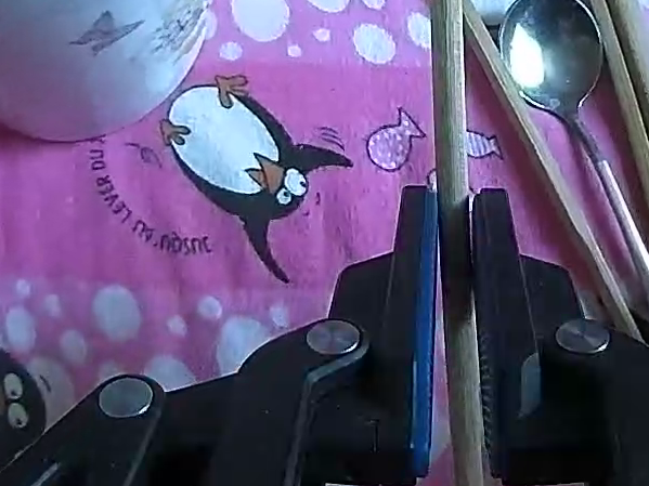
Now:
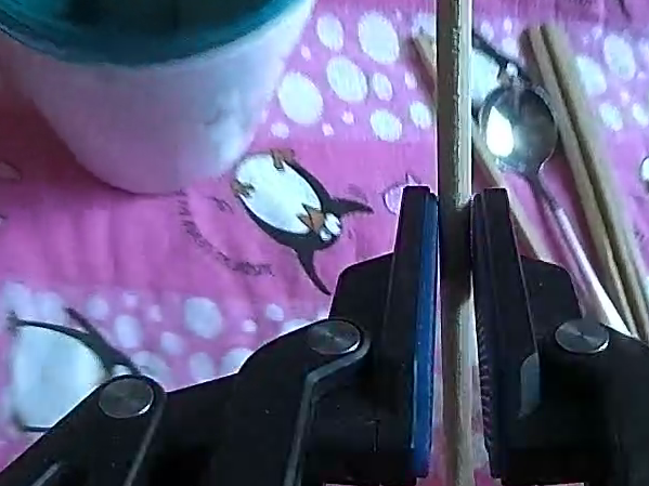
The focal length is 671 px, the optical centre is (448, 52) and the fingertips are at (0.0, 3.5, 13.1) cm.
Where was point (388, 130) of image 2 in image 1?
[377, 50]
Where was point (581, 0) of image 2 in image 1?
out of view
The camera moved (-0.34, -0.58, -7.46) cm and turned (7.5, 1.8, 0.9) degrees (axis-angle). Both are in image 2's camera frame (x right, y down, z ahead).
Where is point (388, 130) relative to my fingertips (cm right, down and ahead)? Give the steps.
In image 1: (377, 50)
Lens distortion: small
Corrected for the turn = (377, 50) rotated by (-7.5, -1.8, -0.9) degrees = (356, 140)
Disparity in x = 356 − 388 = -32 px
Pixels from centre = 356 − 448 = -92 px
Depth = (focal length × move right − pixels from centre × move ahead) / disparity = (671 × (-0.34) − (-92) × (-7.46)) / (-32) = (-228.14 − 686.32) / (-32) = -914.46 / (-32) = 28.6 cm
Right of the camera = (x − centre x) × depth / focal length = (388 − 448) × 28.6 / 671 = -2.6 cm
Down from the camera = (y − centre y) × depth / focal length = (130 − 52) × 28.6 / 671 = 3.3 cm
From the fingertips = (right, down, depth) − fingertips = (-2.6, 3.3, 28.6) − (0.0, 3.5, 13.1) = (-2.6, -0.2, 15.5) cm
Is that point where the fingertips would close? no
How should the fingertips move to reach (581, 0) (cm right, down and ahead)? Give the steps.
In image 1: out of view, so can't triangulate
Depth ≈ 34.9 cm
Right of the camera = (x − centre x) × depth / focal length = (581 − 448) × 34.9 / 671 = 6.9 cm
Down from the camera = (y − centre y) × depth / focal length = (0 − 52) × 34.9 / 671 = -2.7 cm
From the fingertips = (right, down, depth) − fingertips = (6.9, -2.7, 34.9) − (0.0, 3.5, 13.1) = (6.9, -6.2, 21.8) cm
Is that point where the fingertips would close? no
